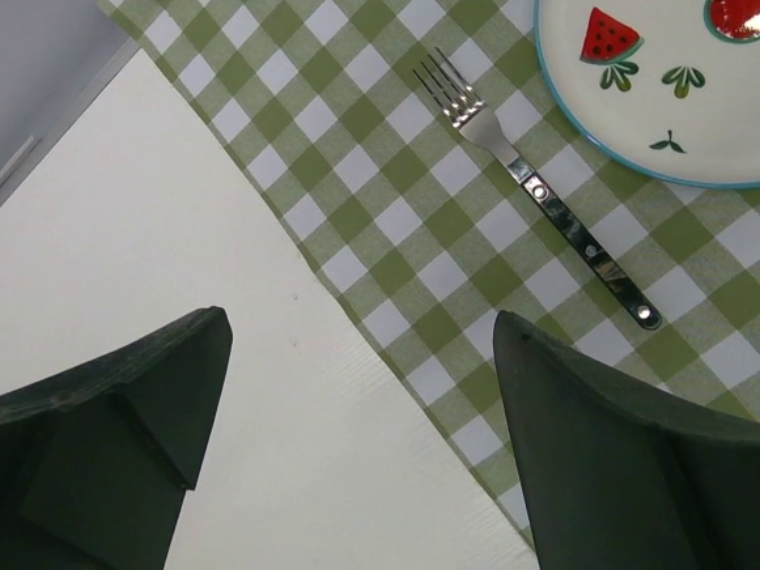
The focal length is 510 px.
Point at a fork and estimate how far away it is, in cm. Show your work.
Pixel: (461, 102)
Endpoints: (423, 61), (654, 328)
Size in the image = √((654 - 423)² + (328 - 61)²) = 353 px
Physical size ≈ 22.1 cm
Depth = focal length × physical size / size in the image = 510 × 22.1 / 353 = 31.9 cm
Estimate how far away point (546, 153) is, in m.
0.318
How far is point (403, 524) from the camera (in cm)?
34.6
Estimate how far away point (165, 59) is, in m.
0.400
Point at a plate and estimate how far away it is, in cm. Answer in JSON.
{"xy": [663, 34], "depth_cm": 29.3}
